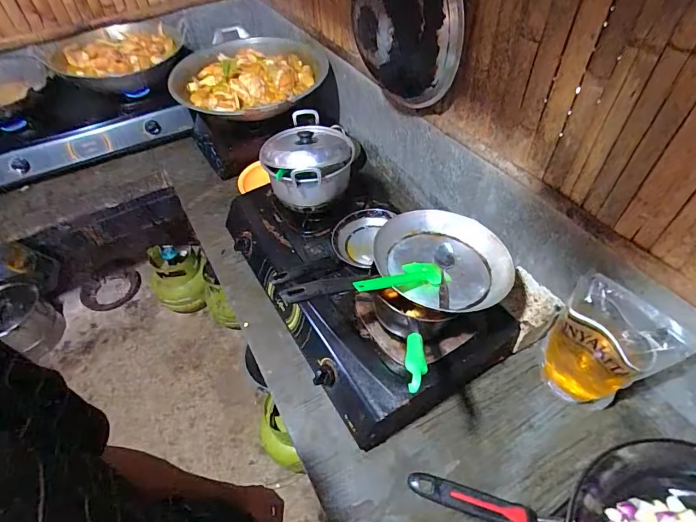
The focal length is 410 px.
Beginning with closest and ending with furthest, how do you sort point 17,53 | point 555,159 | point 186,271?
point 555,159 → point 17,53 → point 186,271

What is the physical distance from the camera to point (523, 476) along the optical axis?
71.9 centimetres

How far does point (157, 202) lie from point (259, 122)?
0.891 m

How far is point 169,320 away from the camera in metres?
1.617

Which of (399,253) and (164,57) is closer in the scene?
(399,253)

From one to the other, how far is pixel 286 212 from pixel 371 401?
0.485m

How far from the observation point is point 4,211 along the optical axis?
3.528 feet

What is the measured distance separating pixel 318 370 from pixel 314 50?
885mm

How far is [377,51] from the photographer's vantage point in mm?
779

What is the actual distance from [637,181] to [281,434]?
105.3cm

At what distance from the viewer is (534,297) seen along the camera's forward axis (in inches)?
32.74

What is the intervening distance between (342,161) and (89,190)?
796 millimetres

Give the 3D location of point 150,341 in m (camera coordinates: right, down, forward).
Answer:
(-0.766, 0.312, 1.579)

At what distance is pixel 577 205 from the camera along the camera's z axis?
27.33 inches

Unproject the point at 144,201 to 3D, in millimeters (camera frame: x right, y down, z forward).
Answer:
(-890, -262, 1782)

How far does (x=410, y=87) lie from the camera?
866 mm

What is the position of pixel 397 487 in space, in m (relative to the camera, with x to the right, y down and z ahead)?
(0.087, 0.397, 0.714)

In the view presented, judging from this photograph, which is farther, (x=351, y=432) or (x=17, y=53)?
(x=17, y=53)

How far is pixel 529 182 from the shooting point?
0.768 m

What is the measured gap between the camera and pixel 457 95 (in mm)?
810

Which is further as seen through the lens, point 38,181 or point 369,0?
point 38,181

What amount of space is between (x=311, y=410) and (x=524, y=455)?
408 mm

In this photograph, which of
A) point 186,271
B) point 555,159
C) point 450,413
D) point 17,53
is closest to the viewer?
point 555,159
